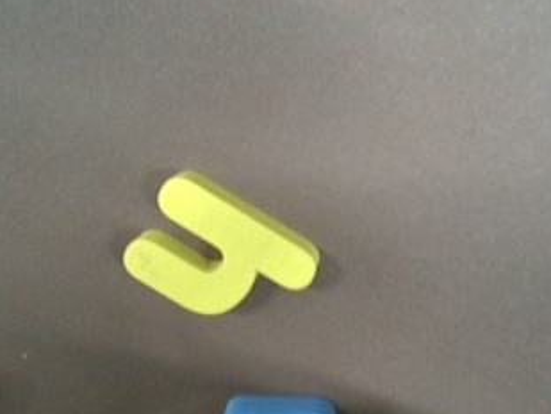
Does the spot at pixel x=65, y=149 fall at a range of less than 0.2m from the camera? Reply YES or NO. YES
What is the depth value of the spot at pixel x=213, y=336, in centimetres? 14.6cm
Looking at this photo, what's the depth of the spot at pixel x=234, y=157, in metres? 0.137m
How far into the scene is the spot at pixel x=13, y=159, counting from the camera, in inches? 5.6in
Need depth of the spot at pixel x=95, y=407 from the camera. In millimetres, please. 153mm
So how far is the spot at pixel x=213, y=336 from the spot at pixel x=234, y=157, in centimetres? 3.9cm
